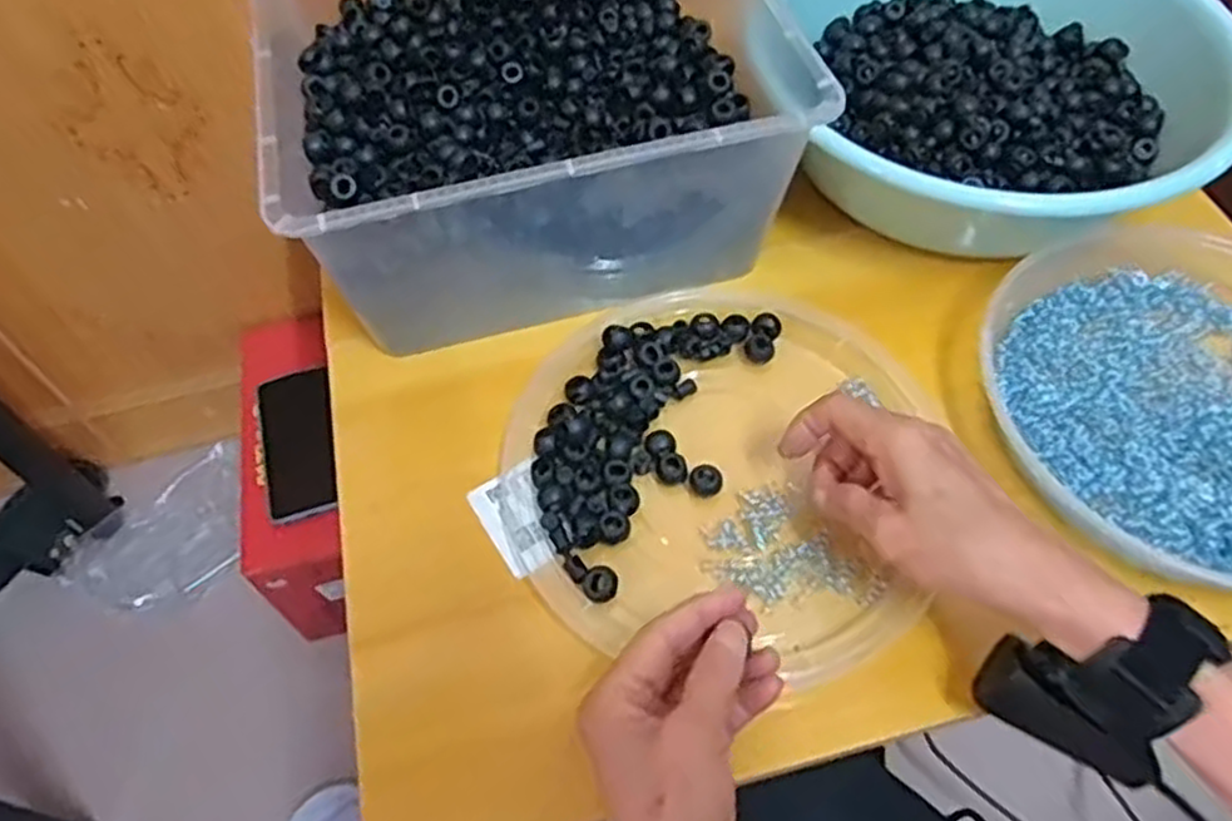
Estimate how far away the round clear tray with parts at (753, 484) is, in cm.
48.7
